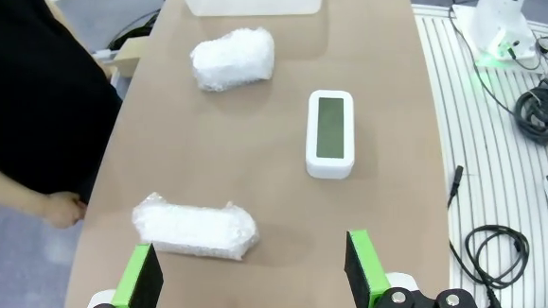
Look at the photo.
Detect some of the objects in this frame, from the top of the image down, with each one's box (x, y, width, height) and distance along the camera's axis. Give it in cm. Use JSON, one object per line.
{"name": "bubble wrapped package", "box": [190, 27, 84, 65], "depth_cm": 58.1}
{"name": "cardboard box", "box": [109, 37, 40, 40], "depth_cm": 171.7}
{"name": "white digital device", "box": [306, 90, 49, 89], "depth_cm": 49.8}
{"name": "bubble wrapped package", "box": [133, 193, 126, 68], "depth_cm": 42.3}

